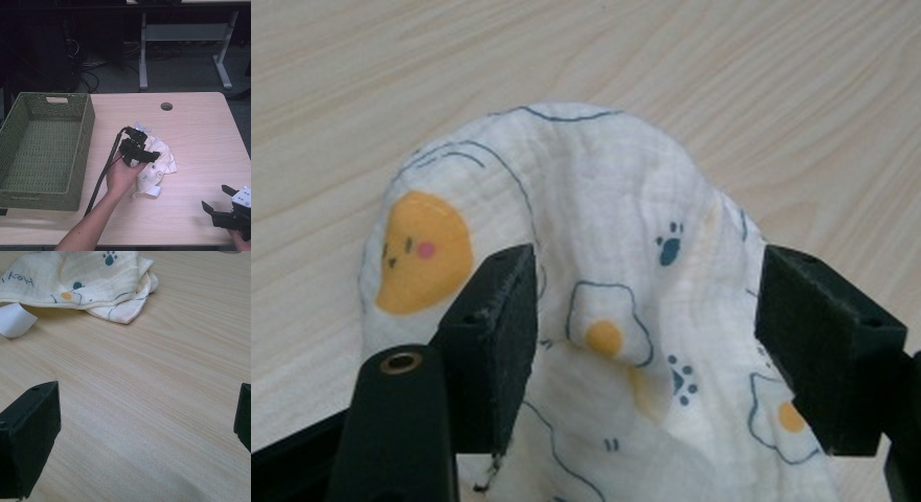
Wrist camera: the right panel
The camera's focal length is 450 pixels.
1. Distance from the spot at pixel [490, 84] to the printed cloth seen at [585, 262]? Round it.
13 centimeters
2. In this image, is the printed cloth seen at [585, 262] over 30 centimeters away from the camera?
no
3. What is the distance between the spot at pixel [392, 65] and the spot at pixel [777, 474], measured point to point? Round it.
23 centimeters
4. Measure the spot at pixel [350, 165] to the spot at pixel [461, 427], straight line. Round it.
15 centimeters
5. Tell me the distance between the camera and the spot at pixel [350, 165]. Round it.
19 centimeters
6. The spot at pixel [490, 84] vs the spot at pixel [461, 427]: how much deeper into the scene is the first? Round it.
14 centimeters
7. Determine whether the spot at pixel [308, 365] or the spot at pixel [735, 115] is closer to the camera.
the spot at pixel [308, 365]
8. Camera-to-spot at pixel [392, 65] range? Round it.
21 centimeters
